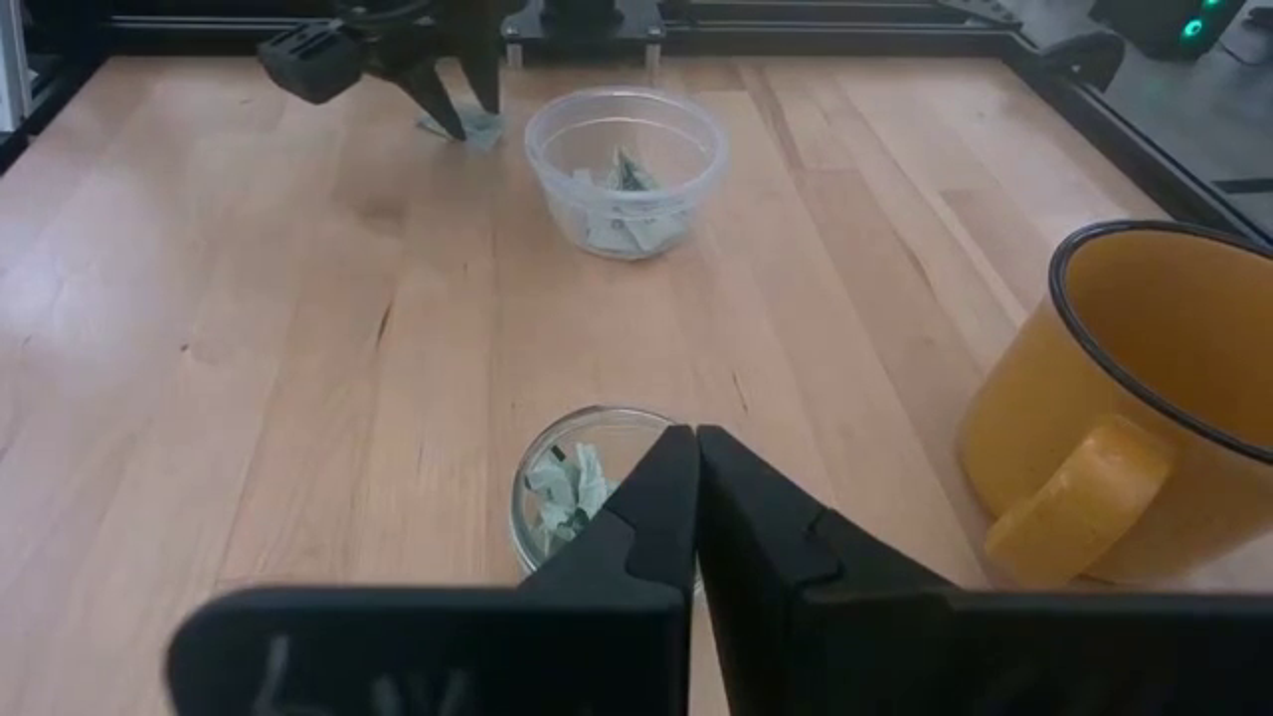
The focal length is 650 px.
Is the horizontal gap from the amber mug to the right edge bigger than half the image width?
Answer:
no
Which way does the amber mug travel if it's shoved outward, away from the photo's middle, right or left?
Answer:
right
